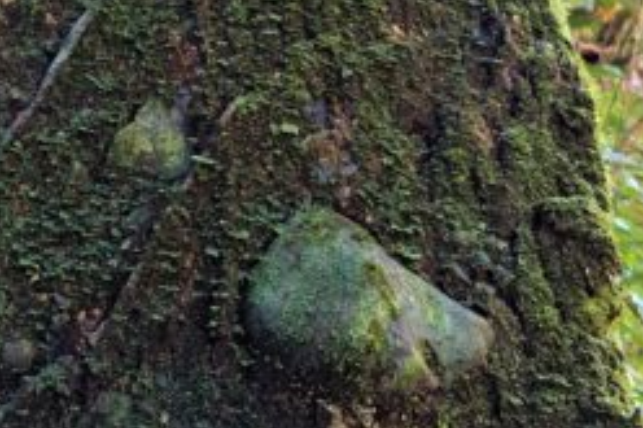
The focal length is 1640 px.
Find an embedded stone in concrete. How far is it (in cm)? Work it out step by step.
Position in the image: (356, 315)
Edges: (257, 265), (470, 367)
Size in the image = sqrt((470 - 257)^2 + (367 - 265)^2) = 236 px
True size ≈ 15.1 cm
Depth = focal length * true size / size in the image = 1640 * 15.1 / 236 = 104.9 cm
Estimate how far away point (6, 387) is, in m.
1.018
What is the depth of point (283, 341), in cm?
103.6
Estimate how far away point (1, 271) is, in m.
1.064
